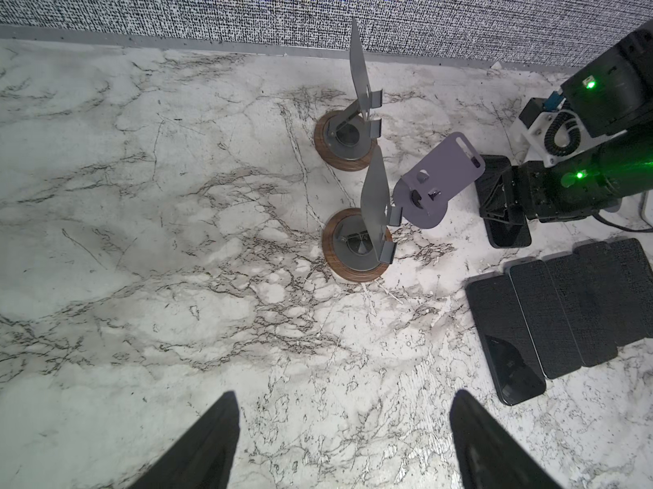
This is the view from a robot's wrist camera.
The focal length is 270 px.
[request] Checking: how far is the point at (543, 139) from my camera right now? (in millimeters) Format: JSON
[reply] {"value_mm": 327}
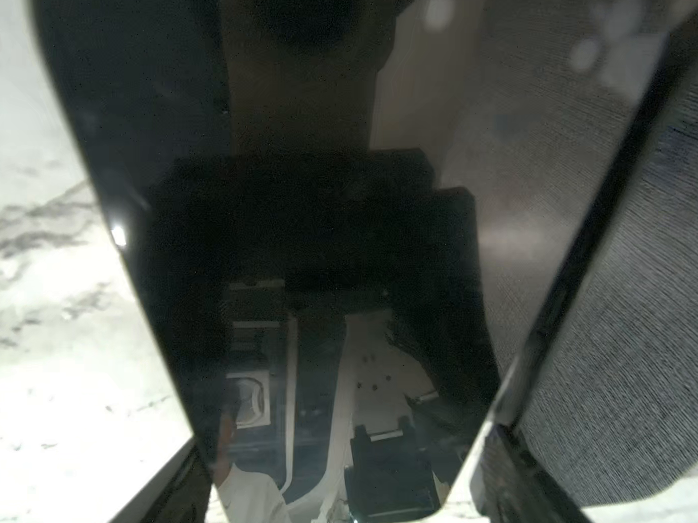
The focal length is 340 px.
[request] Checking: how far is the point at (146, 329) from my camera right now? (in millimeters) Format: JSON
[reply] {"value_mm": 70}
